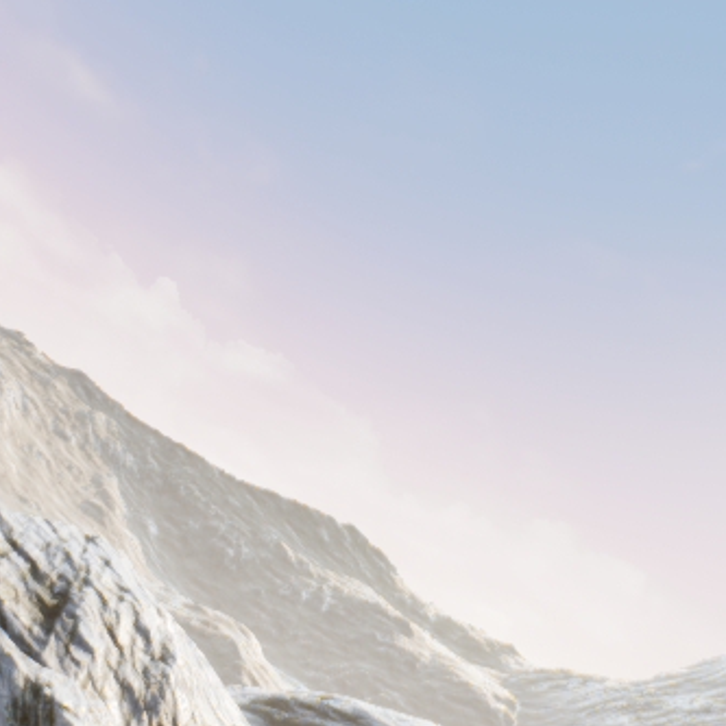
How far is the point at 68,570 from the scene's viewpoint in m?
23.2

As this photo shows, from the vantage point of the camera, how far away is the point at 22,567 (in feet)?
70.1

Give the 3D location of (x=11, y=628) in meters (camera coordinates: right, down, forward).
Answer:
(-9.72, 7.26, 18.27)

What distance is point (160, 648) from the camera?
2434 centimetres

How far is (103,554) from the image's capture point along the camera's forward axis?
2690 cm

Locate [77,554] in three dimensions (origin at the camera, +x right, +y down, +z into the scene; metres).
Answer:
(-10.75, 7.07, 24.95)

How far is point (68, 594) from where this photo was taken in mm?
21815

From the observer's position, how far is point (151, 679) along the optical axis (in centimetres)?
2229

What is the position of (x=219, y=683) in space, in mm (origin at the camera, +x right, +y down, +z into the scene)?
(-6732, 14119, 31435)

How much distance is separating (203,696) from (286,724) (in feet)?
27.3

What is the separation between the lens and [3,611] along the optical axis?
18405 millimetres

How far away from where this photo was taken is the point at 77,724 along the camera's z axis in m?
15.6

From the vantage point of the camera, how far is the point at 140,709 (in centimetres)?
2063
